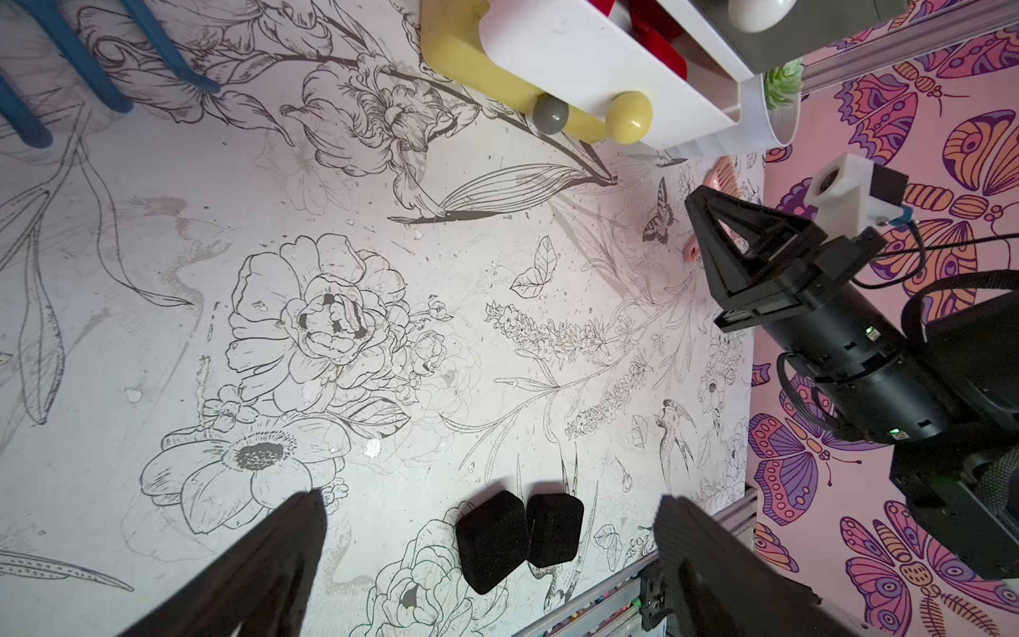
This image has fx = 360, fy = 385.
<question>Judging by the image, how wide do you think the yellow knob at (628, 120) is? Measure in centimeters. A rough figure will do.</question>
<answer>3</answer>
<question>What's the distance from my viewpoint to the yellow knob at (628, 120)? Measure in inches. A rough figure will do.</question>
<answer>9</answer>
